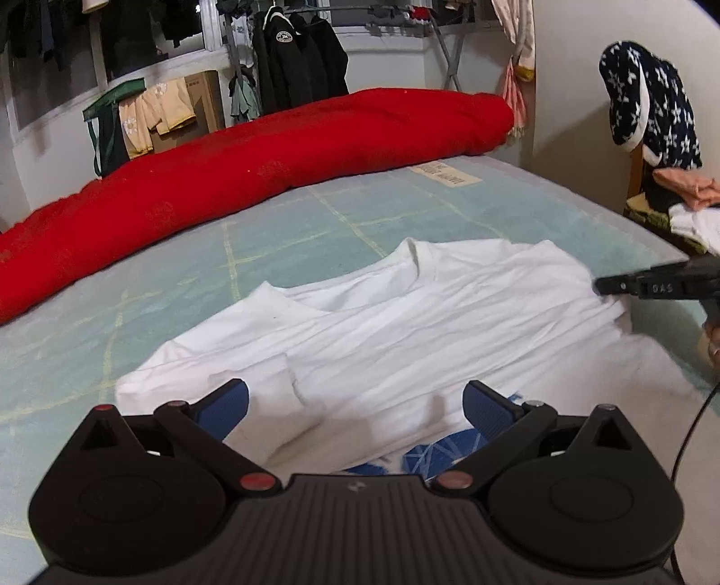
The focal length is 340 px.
what is distance of the surface at (x=529, y=135) to the camera
(in cm)
Approximately 153.4 cm
Does the camera see the surface at (x=398, y=166) at a greater distance than the surface at (x=474, y=430)? True or false?
True
What is the distance between the surface at (x=474, y=430) and the surface at (x=163, y=393), measured point to point (cm)?
Approximately 22.2 cm
From where the camera sits, does the surface at (x=467, y=142) lie nearer than the surface at (x=399, y=396)? True or false?
False
Where along the depth axis is the surface at (x=226, y=75), counting from the camera (cm)?
Approximately 147.3 cm
How far is the surface at (x=163, y=393) from me, looking through this camera (cm)?
Approximately 22.1 cm
Roughly how far is the surface at (x=226, y=75) from the surface at (x=467, y=142) in the actual scene (cm)?
Approximately 159.1 cm
